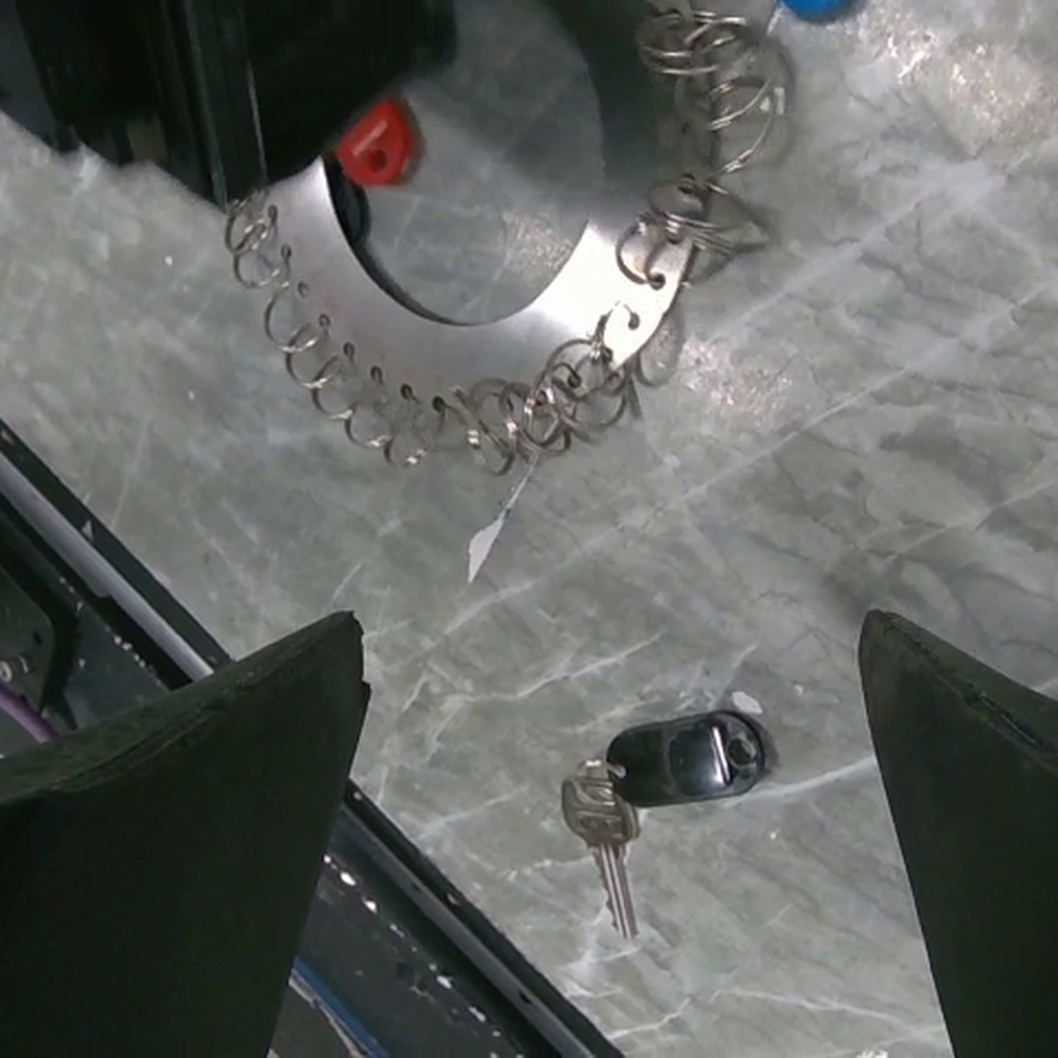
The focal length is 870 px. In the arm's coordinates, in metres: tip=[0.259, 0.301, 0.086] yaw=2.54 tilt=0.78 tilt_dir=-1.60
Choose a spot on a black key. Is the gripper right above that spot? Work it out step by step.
Black key: pixel (686, 761)
Going straight down, the gripper lands at: (762, 537)
Offset right in the image ≈ -0.018 m
Offset up in the image ≈ -0.063 m
Image right, in the arm's axes = (cos(yaw), sin(yaw)) = (cos(2.54), sin(2.54)) = (-0.824, 0.566)
Image up, in the arm's axes = (-sin(yaw), cos(yaw)) = (-0.566, -0.824)
Move = offset right × image right + offset up × image up = -0.018 × (-0.824, 0.566) + (-0.063) × (-0.566, -0.824) = (0.050, 0.042) m
Goal = tip + move = (0.259, 0.301) + (0.050, 0.042) = (0.309, 0.343) m
Distance to move = √(0.050² + 0.042²) = 0.065 m
Lined up (within 0.02 m)? 0.065 ≥ 0.02, so no
